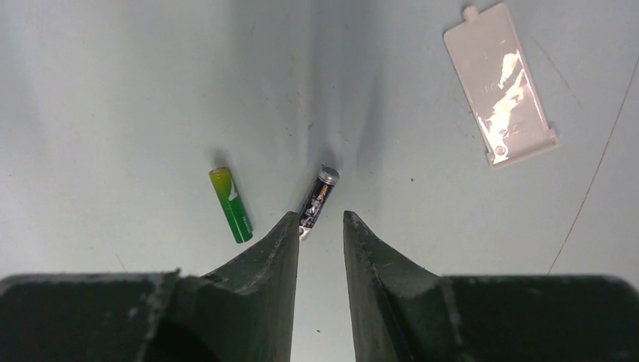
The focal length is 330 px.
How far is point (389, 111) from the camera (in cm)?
14.5
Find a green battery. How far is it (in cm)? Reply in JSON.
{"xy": [230, 205], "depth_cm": 17.5}
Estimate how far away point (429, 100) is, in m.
0.140
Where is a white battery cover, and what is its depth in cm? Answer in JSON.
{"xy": [499, 83], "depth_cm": 13.1}
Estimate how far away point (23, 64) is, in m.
0.180
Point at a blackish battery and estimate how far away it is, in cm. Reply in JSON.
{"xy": [319, 199], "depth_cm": 16.6}
